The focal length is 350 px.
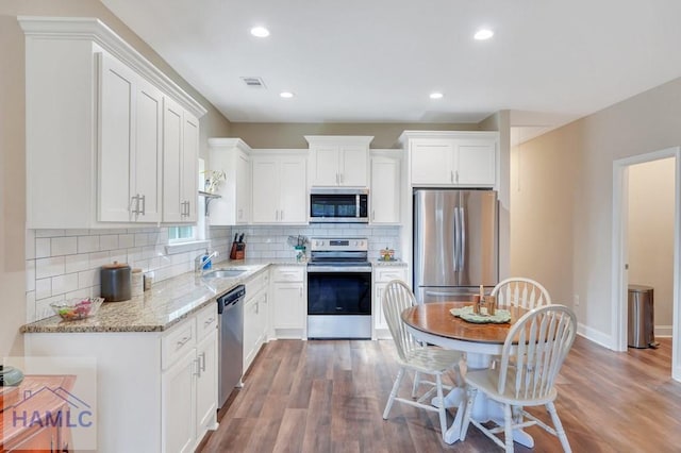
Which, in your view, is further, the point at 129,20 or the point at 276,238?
the point at 276,238

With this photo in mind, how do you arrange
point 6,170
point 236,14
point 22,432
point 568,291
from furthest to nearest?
point 568,291, point 236,14, point 6,170, point 22,432

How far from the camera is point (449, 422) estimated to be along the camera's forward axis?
2533mm

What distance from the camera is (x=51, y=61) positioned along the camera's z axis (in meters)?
1.73

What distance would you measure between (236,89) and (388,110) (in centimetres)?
177

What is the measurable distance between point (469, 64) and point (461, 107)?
1.22 metres

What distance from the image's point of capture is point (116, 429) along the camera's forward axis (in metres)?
1.71

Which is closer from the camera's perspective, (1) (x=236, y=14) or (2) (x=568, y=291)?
(1) (x=236, y=14)

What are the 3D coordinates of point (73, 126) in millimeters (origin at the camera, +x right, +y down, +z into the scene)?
(-1310, -494, 1728)

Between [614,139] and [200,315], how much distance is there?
465 cm

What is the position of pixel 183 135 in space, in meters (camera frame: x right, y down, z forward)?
(-1.17, -0.68, 2.63)

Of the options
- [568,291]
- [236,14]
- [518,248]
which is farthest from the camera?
[518,248]

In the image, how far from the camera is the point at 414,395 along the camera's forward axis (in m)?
2.82

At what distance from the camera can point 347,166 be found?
14.4 feet

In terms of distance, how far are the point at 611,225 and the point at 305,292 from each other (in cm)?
362

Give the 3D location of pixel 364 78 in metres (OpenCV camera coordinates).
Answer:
(0.22, -1.39, 3.30)

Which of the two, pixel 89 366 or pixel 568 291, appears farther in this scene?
pixel 568 291

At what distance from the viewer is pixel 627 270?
3.93 m

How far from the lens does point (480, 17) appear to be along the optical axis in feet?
7.64

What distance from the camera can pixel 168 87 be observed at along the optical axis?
7.75 ft

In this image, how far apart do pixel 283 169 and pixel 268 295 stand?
1.61 metres

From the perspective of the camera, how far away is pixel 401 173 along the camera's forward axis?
4562mm

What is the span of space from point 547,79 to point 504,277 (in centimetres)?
213
